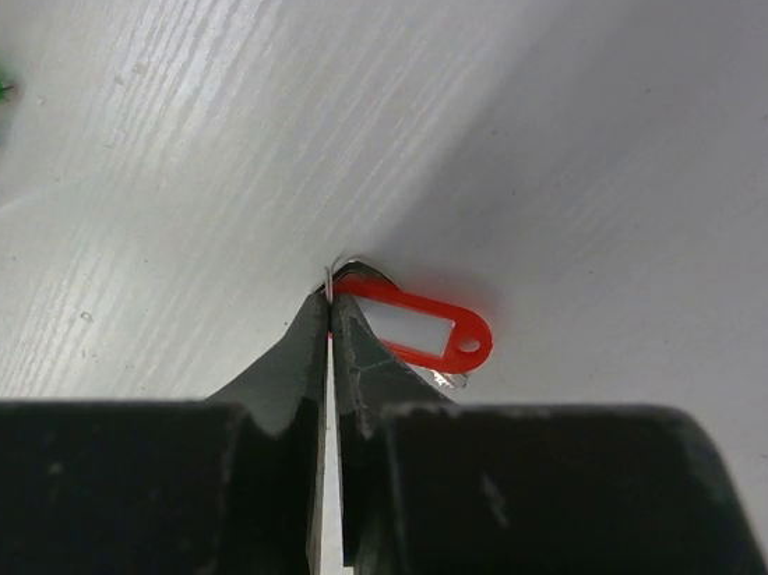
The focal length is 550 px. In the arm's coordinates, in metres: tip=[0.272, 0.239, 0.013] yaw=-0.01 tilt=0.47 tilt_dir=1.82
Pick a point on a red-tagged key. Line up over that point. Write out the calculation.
Red-tagged key: pixel (421, 328)
Spot straight below the gripper: (333, 295)
Gap right in the picture ≈ 0.024 m
Gap up in the picture ≈ -0.009 m
Picture right, in the arm's axes = (cos(yaw), sin(yaw)) = (cos(-0.01), sin(-0.01)) = (1.000, -0.010)
Picture up, in the arm's axes = (-sin(yaw), cos(yaw)) = (0.010, 1.000)
Move = gap right * picture right + gap up * picture up = 0.024 * (1.000, -0.010) + (-0.009) * (0.010, 1.000) = (0.024, -0.009) m
Target = tip + move = (0.272, 0.239) + (0.024, -0.009) = (0.296, 0.230) m
Length of the move = sqrt(0.024^2 + (-0.009)^2) = 0.026 m
Lined up before moving (within 0.02 m)? 0.026 >= 0.02, so no
